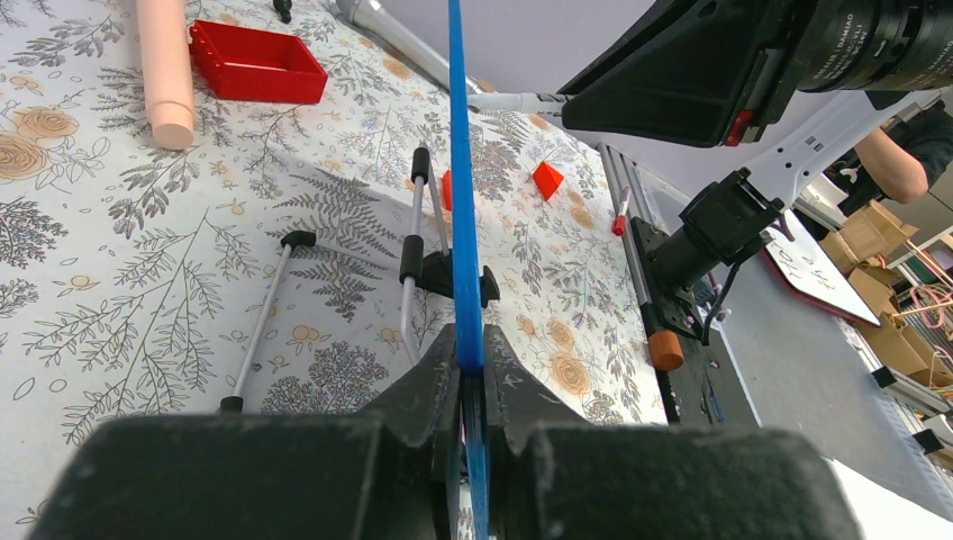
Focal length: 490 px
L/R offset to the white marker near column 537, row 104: right: 32 millimeters
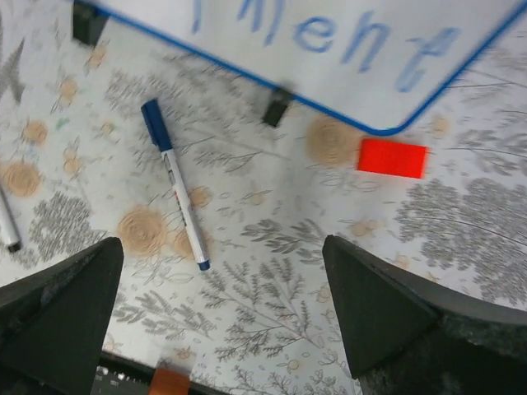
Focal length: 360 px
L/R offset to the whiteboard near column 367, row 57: right: 94 millimeters
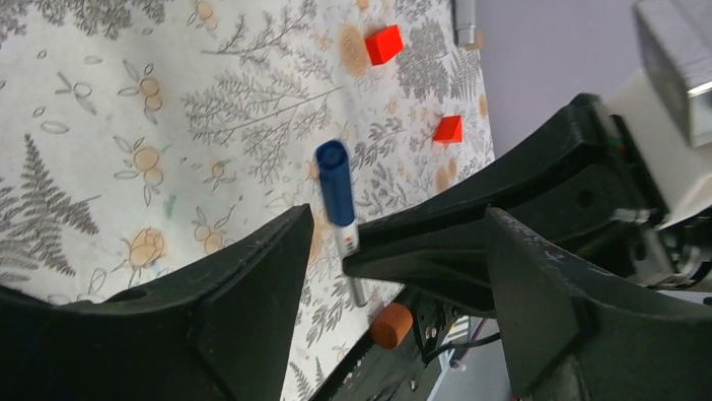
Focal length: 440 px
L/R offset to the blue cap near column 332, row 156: left: 22 millimeters
